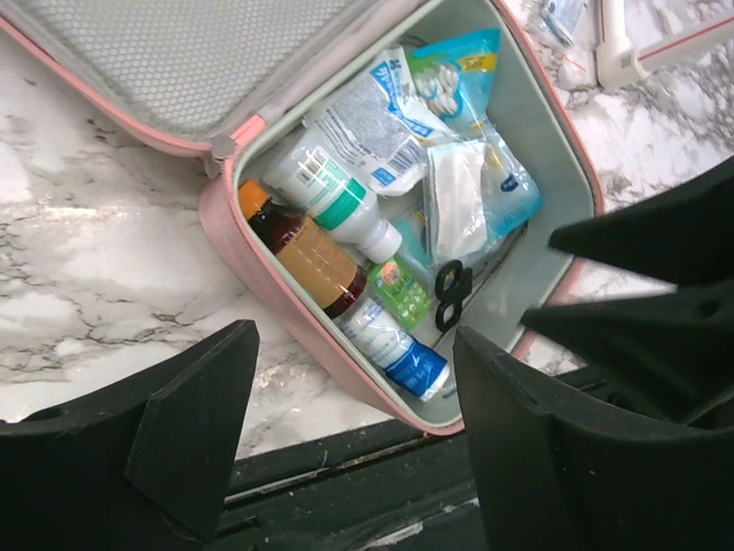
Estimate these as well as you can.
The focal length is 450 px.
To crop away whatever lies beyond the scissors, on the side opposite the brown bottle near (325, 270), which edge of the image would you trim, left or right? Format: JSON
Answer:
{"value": "right"}
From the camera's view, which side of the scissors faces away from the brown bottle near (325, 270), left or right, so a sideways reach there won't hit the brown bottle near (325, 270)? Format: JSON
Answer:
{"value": "right"}
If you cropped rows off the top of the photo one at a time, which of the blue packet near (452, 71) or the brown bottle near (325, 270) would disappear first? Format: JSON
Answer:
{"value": "the blue packet"}
